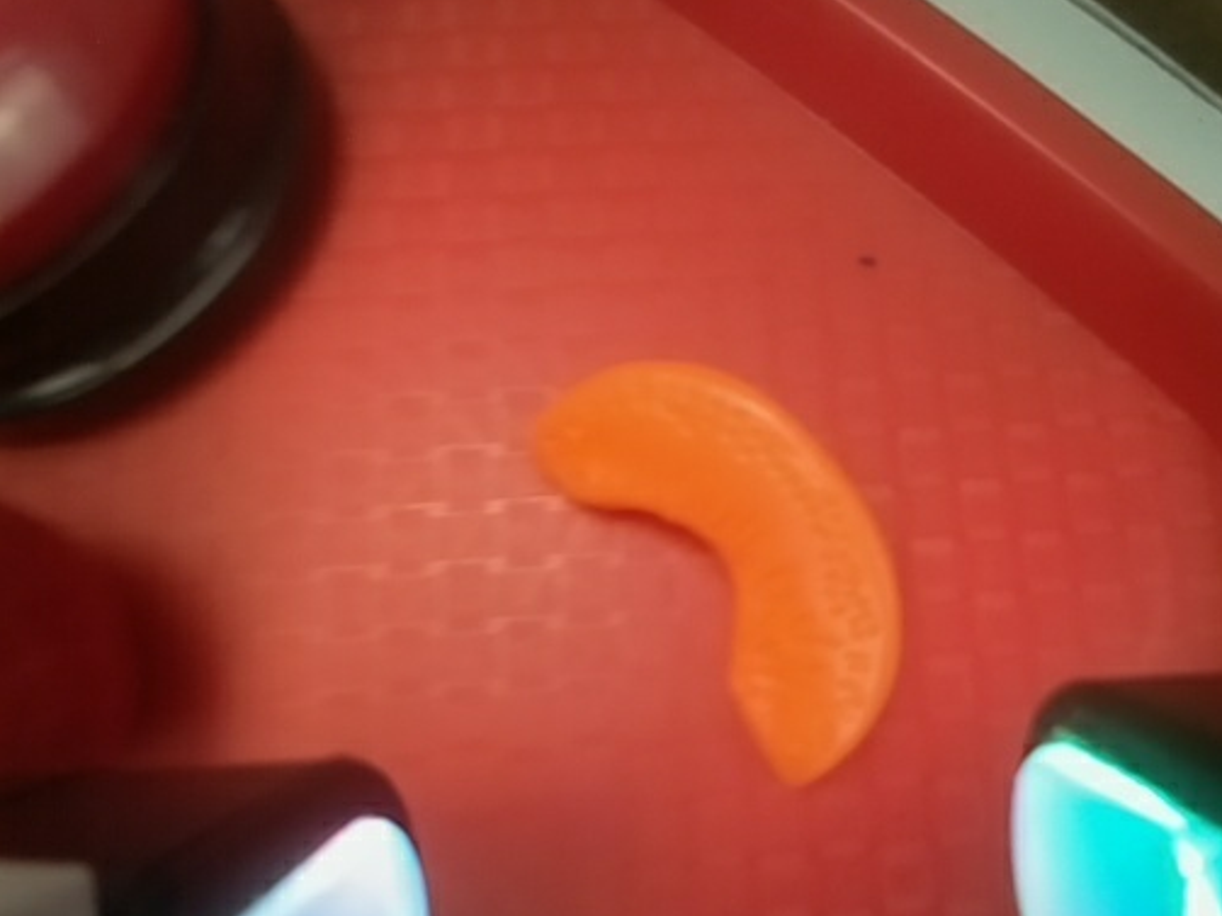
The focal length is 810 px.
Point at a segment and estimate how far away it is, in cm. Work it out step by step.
Location: (751, 550)
Opposite edges: (612, 368), (881, 715)
Apparent span = √((881 − 612)² + (715 − 368)²) = 439 px
Physical span ≈ 5.6 cm
Distance = focal length × physical span ÷ apparent span = 810 × 5.6 ÷ 439 = 10.3 cm
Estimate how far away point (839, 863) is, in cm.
10.6
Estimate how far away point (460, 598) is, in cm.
11.0
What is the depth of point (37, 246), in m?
0.088
